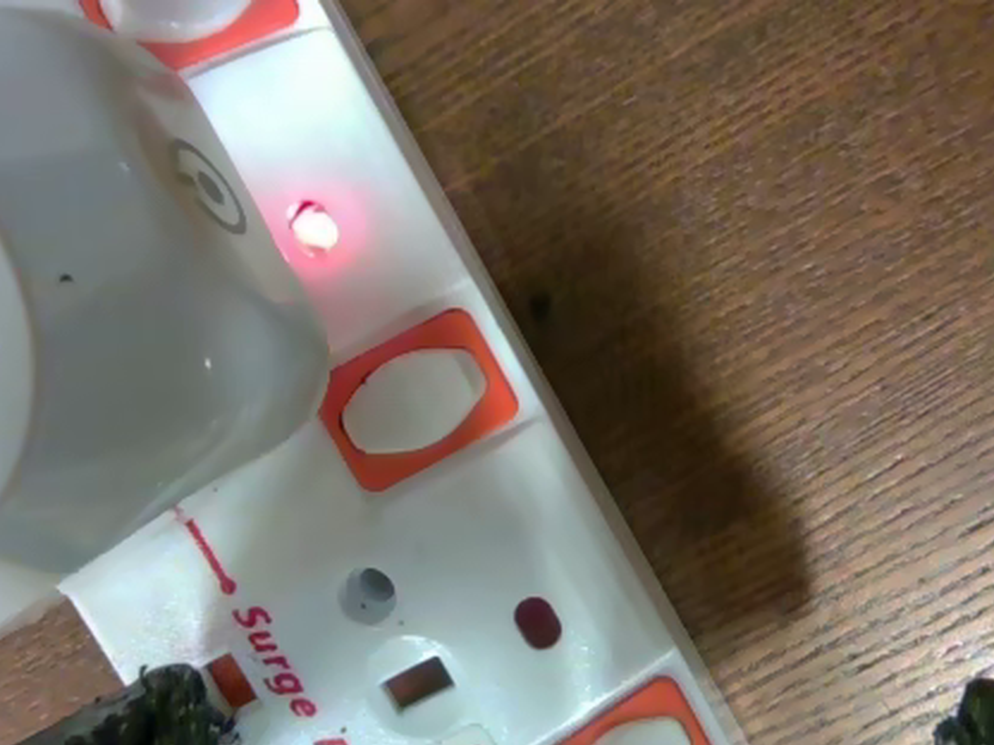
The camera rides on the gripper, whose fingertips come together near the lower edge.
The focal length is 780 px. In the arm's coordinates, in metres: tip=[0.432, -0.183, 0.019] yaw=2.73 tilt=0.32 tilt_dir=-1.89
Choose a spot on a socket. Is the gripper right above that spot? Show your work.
Socket: at (457, 538)
Where the gripper would land: (587, 694)
Error right in the picture ≈ -0.016 m
Error up in the picture ≈ 0.020 m
Picture right, in the arm's axes = (cos(yaw), sin(yaw)) = (cos(2.73), sin(2.73)) = (-0.916, 0.400)
Picture up, in the arm's axes = (-sin(yaw), cos(yaw)) = (-0.400, -0.916)
Move = error right · picture right + error up · picture up = -0.016 · (-0.916, 0.400) + 0.020 · (-0.400, -0.916) = (0.007, -0.025) m
New position = tip + move = (0.432, -0.183) + (0.007, -0.025) = (0.439, -0.208) m
Distance to move = √(0.007² + (-0.025)²) = 0.026 m
Lined up (within 0.02 m)? 0.026 ≥ 0.02, so no
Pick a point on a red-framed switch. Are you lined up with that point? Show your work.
Red-framed switch: at (416, 399)
Where the gripper would land: (587, 694)
Error right in the picture ≈ -0.021 m
Error up in the picture ≈ 0.038 m
Picture right, in the arm's axes = (cos(yaw), sin(yaw)) = (cos(2.73), sin(2.73)) = (-0.916, 0.400)
Picture up, in the arm's axes = (-sin(yaw), cos(yaw)) = (-0.400, -0.916)
Move = error right · picture right + error up · picture up = -0.021 · (-0.916, 0.400) + 0.038 · (-0.400, -0.916) = (0.004, -0.043) m
New position = tip + move = (0.432, -0.183) + (0.004, -0.043) = (0.436, -0.226) m
Distance to move = √(0.004² + (-0.043)²) = 0.043 m
Lined up (within 0.02 m)? 0.043 ≥ 0.02, so no
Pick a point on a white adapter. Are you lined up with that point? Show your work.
White adapter: at (46, 311)
Where the gripper would land: (587, 694)
Error right in the picture ≈ -0.045 m
Error up in the picture ≈ 0.047 m
Picture right, in the arm's axes = (cos(yaw), sin(yaw)) = (cos(2.73), sin(2.73)) = (-0.916, 0.400)
Picture up, in the arm's axes = (-sin(yaw), cos(yaw)) = (-0.400, -0.916)
Move = error right · picture right + error up · picture up = -0.045 · (-0.916, 0.400) + 0.047 · (-0.400, -0.916) = (0.022, -0.061) m
New position = tip + move = (0.432, -0.183) + (0.022, -0.061) = (0.454, -0.244) m
Distance to move = √(0.022² + (-0.061)²) = 0.065 m
Lined up (within 0.02 m)? 0.065 ≥ 0.02, so no
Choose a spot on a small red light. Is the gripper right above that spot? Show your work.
Small red light: at (316, 228)
Where the gripper would land: (587, 694)
Error right in the picture ≈ -0.033 m
Error up in the picture ≈ 0.058 m
Picture right, in the arm's axes = (cos(yaw), sin(yaw)) = (cos(2.73), sin(2.73)) = (-0.916, 0.400)
Picture up, in the arm's axes = (-sin(yaw), cos(yaw)) = (-0.400, -0.916)
Move = error right · picture right + error up · picture up = -0.033 · (-0.916, 0.400) + 0.058 · (-0.400, -0.916) = (0.007, -0.066) m
New position = tip + move = (0.432, -0.183) + (0.007, -0.066) = (0.439, -0.249) m
Distance to move = √(0.007² + (-0.066)²) = 0.066 m
Lined up (within 0.02 m)? 0.066 ≥ 0.02, so no
